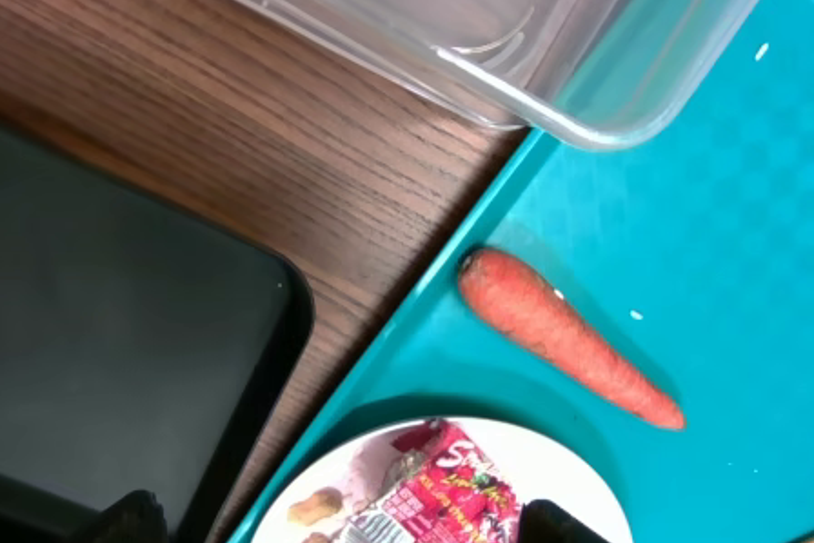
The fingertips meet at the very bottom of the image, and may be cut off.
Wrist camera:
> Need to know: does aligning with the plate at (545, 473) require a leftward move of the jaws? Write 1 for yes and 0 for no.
0
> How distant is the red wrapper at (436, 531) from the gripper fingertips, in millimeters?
189mm
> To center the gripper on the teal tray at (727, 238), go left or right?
right
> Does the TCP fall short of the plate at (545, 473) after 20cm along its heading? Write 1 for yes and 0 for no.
0
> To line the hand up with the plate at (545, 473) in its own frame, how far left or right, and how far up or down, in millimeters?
right 92mm, down 110mm
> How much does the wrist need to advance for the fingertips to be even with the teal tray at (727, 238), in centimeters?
17.6cm
